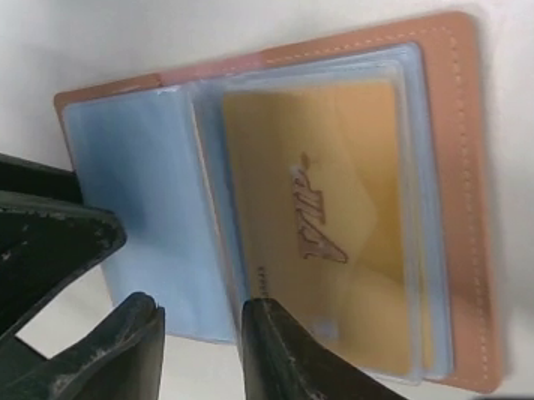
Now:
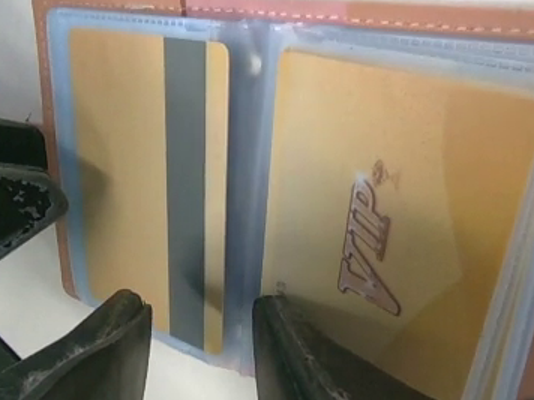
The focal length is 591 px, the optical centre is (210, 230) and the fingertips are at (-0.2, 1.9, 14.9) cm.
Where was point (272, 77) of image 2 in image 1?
[221, 115]
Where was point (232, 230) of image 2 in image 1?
[221, 233]
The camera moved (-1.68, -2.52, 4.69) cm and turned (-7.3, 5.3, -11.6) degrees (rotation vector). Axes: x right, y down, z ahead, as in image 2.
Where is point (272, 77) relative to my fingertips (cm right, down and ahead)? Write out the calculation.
Match in image 1: (221, 115)
Lens distortion: small
With the camera's turn undone = (221, 115) rotated by (7.3, -5.3, 11.6) degrees = (198, 34)
Parallax in x = 198 − 272 = -74 px
Pixels from centre = 198 − 210 = -12 px
Depth = (focal length × move right − pixels from centre × move ahead) ÷ parallax = (591 × (-1.68) − (-12) × 4.69) ÷ (-74) = (-992.88 − (-56.28)) ÷ (-74) = -936.6 ÷ (-74) = 12.7 cm
Right of the camera = (x − centre x) × depth ÷ focal length = (272 − 210) × 12.7 ÷ 591 = 1.3 cm
Down from the camera = (y − centre y) × depth ÷ focal length = (77 − 230) × 12.7 ÷ 591 = -3.3 cm
From the fingertips = (right, down, depth) − fingertips = (1.3, -3.3, 12.7) − (-0.2, 1.9, 14.9) = (1.5, -5.2, -2.2) cm
Between the fingers? no
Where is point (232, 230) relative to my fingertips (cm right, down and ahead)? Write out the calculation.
Match in image 1: (221, 233)
Lens distortion: small
With the camera's turn undone = (221, 233) rotated by (7.3, -5.3, 11.6) degrees = (173, 154)
Parallax in y = 154 − 230 = -76 px
Pixels from centre = 154 − 230 = -76 px
Depth = (focal length × move down − pixels from centre × move ahead) ÷ parallax = (591 × (-2.52) − (-76) × 4.69) ÷ (-76) = (-1489.32 − (-356.44)) ÷ (-76) = -1132.88 ÷ (-76) = 14.9 cm
Right of the camera = (x − centre x) × depth ÷ focal length = (232 − 210) × 14.9 ÷ 591 = 0.6 cm
Down from the camera = (y − centre y) × depth ÷ focal length = (230 − 230) × 14.9 ÷ 591 = 0.0 cm
From the fingertips = (right, down, depth) − fingertips = (0.6, 0.0, 14.9) − (-0.2, 1.9, 14.9) = (0.8, -1.9, 0.0) cm
Between the fingers? maybe
